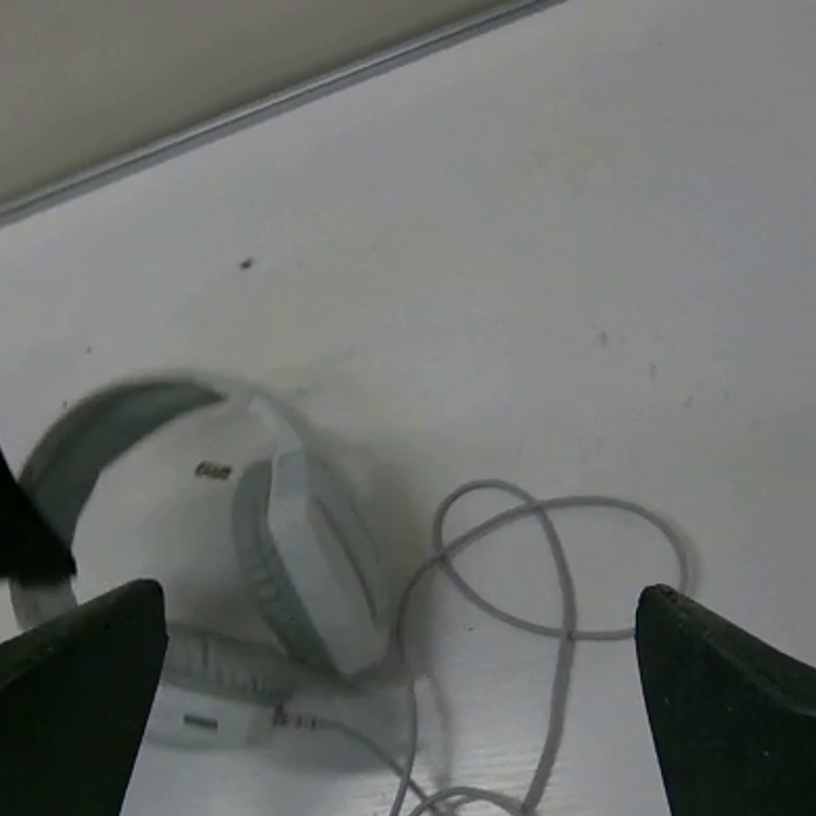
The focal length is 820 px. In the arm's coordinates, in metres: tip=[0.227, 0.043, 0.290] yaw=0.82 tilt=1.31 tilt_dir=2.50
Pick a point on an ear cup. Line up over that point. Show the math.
Ear cup: at (277, 601)
Spot straight below the gripper: (631, 763)
Error right in the image ≈ -0.130 m
Error up in the image ≈ 0.060 m
Image right, in the arm's axes = (cos(yaw), sin(yaw)) = (cos(0.82), sin(0.82)) = (0.682, 0.731)
Image up, in the arm's axes = (-sin(yaw), cos(yaw)) = (-0.731, 0.682)
Move = error right × image right + error up × image up = -0.130 × (0.682, 0.731) + 0.060 × (-0.731, 0.682) = (-0.133, -0.054) m
Goal = tip + move = (0.227, 0.043) + (-0.133, -0.054) = (0.094, -0.011) m
Distance to move = √((-0.133)² + (-0.054)²) = 0.144 m
Already lined up (within 0.02 m)? 0.144 ≥ 0.02, so no
